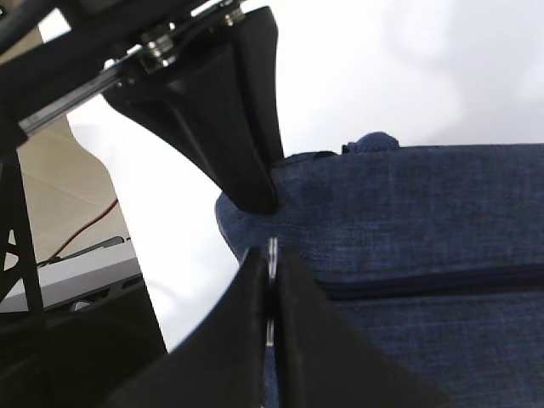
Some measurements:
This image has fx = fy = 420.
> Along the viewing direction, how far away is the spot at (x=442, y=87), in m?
0.383
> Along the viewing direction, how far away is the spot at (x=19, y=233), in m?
0.543
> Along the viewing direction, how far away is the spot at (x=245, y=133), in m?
0.153
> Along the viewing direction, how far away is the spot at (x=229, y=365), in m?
0.066
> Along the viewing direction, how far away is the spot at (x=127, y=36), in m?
0.125
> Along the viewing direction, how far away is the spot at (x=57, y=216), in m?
1.819
